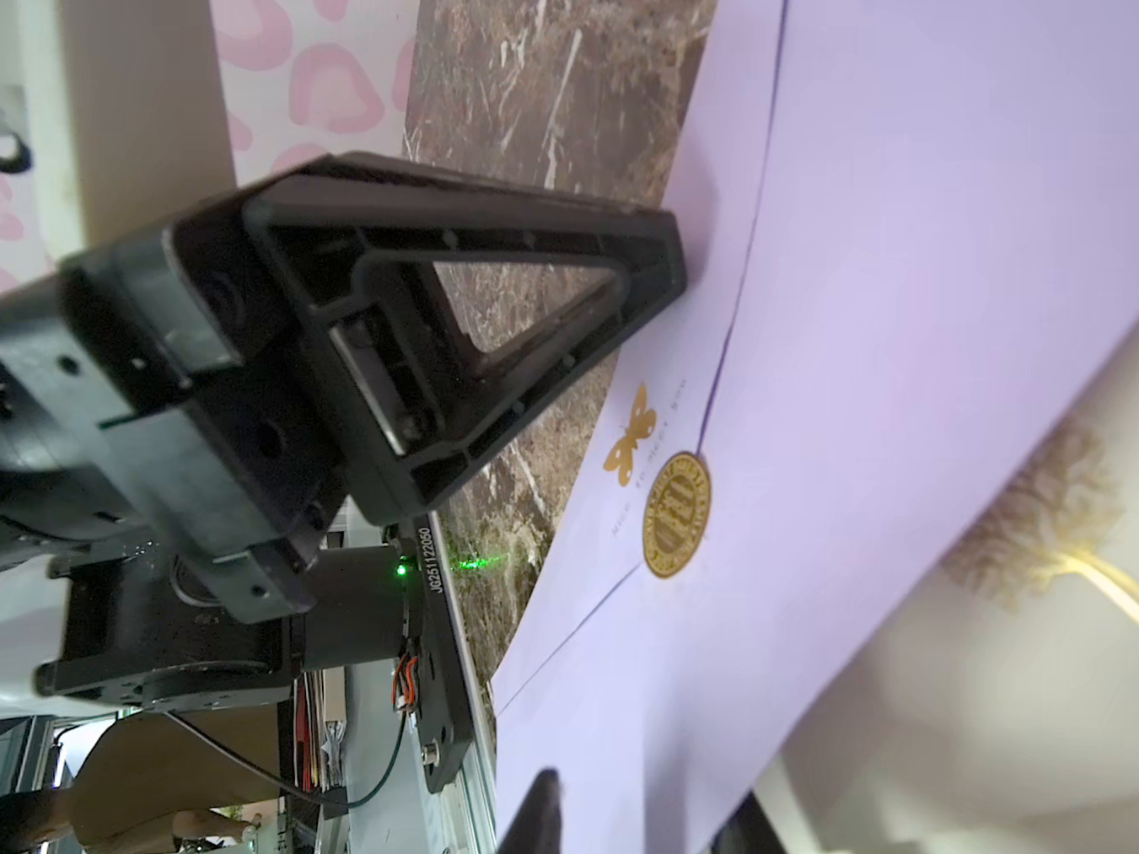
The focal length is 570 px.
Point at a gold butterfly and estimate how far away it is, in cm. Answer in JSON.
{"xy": [641, 423], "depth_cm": 14.8}
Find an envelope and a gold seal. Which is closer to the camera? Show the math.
Envelope: at (1023, 131), depth ≈ 6.4 cm
Gold seal: at (679, 493), depth ≈ 13.3 cm
Comparison: 6.4 < 13.3
Closer to the camera: envelope
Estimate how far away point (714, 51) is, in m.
0.123
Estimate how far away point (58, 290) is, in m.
0.074
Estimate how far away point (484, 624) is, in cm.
26.5
